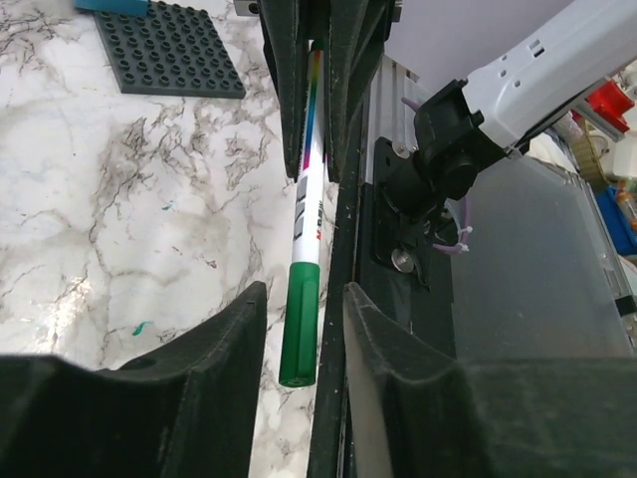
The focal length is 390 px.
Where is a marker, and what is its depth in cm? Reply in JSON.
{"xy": [297, 372], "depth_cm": 12.1}
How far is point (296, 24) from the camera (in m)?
0.14
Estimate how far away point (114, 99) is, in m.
0.35
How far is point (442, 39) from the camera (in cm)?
61.2
